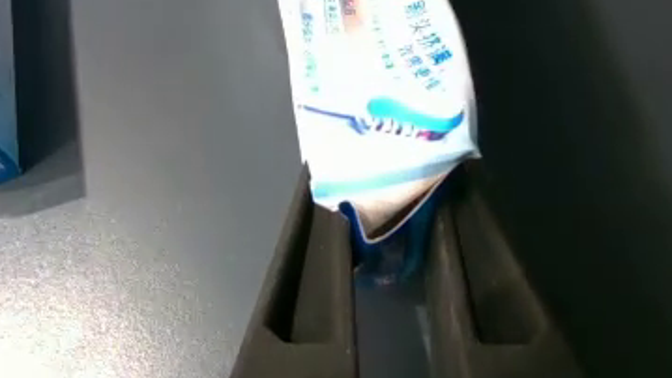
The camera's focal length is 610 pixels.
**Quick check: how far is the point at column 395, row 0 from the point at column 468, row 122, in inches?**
around 1.1 inches

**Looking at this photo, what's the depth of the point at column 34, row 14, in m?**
around 0.167 metres

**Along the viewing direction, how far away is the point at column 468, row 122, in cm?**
around 10.7 centimetres

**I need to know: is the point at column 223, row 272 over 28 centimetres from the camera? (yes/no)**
no

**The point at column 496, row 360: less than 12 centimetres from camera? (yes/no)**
yes

